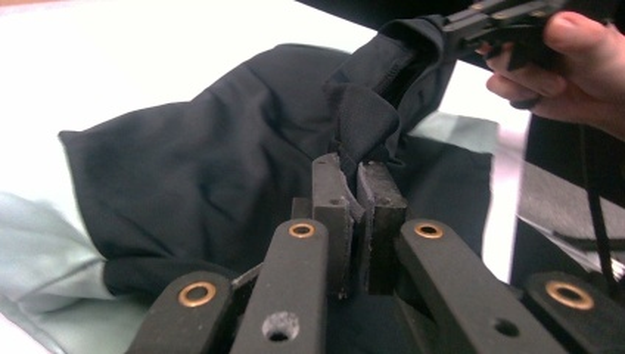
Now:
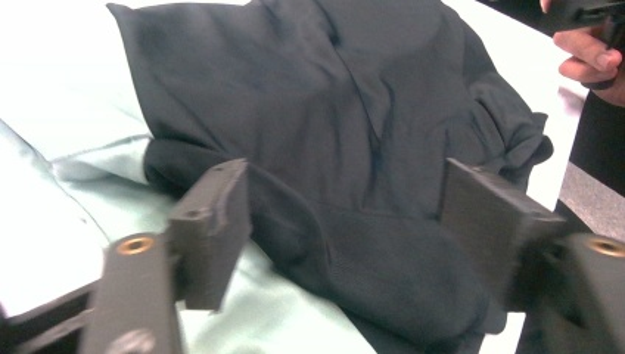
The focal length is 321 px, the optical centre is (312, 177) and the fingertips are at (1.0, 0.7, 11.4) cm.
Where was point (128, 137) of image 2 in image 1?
[83, 264]
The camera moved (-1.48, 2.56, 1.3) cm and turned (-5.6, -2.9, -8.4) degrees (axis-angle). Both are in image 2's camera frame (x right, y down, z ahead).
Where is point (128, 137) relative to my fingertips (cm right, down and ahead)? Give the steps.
In image 1: (83, 264)
Lens distortion: small
Corrected for the turn = (83, 264) rotated by (5.6, 2.9, 8.4) degrees = (103, 198)
Shift in y = 198 − 137 = 61 px
Pixels from centre = 198 − 177 = 21 px
Depth = (focal length × move down − pixels from centre × move ahead) / shift = (321 × 2.56 − 21 × 1.3) / 61 = (821.76 − 27.3) / 61 = 794.46 / 61 = 13.0 cm
Right of the camera = (x − centre x) × depth / focal length = (128 − 312) × 13.0 / 321 = -7.5 cm
Down from the camera = (y − centre y) × depth / focal length = (137 − 177) × 13.0 / 321 = -1.6 cm
From the fingertips = (right, down, depth) − fingertips = (-7.5, -1.6, 13.0) − (1.0, 0.7, 11.4) = (-8.5, -2.3, 1.6) cm
Would the fingertips close on that exact spot? no
